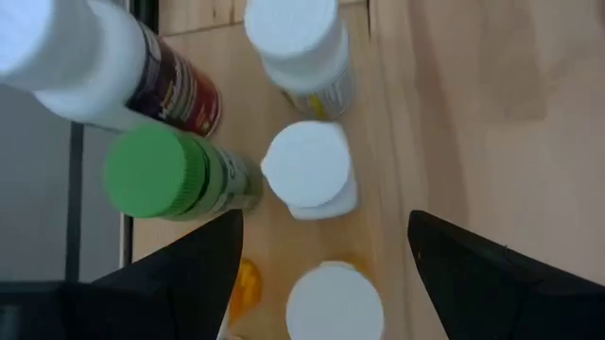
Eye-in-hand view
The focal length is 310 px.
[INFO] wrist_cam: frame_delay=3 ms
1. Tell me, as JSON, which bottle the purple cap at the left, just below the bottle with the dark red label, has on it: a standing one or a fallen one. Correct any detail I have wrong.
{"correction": "The cap below the bottle with the dark red label is green, not purple.", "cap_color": "green"}
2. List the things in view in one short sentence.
Several white-capped bottles, a green-capped bottle, a partly hidden orange object, a wooden surface and two black gripper fingers are in view.
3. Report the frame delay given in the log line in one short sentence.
The frame delay is 3 ms.
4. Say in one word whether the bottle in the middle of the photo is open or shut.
Shut
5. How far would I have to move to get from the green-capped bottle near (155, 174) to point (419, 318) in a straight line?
0.212 meters.
